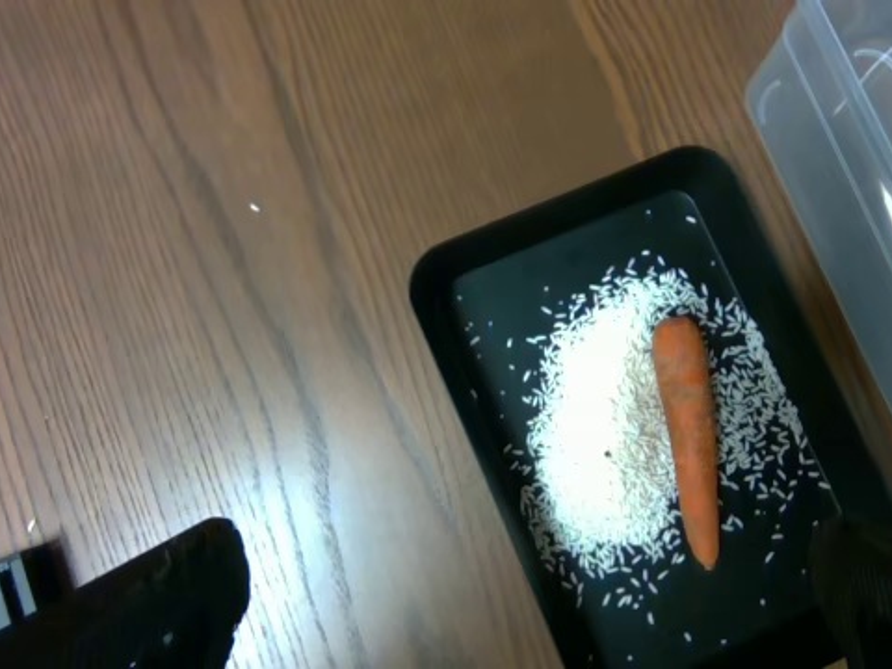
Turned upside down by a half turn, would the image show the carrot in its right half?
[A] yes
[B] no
[B] no
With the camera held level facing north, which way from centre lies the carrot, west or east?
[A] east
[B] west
[A] east
